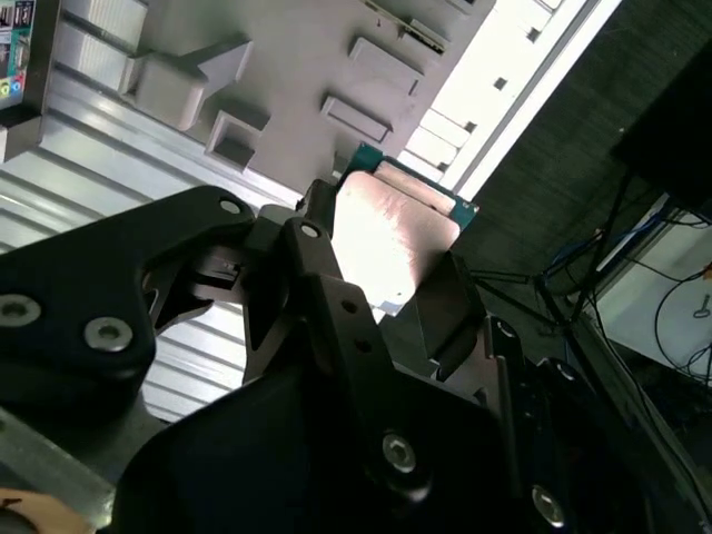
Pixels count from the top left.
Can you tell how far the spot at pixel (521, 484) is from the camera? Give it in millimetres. The depth is 70 millimetres.
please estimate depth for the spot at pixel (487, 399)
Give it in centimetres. Somewhere near 9.5 centimetres.
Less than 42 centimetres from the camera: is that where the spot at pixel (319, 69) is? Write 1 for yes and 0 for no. 1
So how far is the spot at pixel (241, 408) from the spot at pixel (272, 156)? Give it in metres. Around 0.330 metres, point to point.
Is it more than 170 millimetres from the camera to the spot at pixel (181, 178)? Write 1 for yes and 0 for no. 1
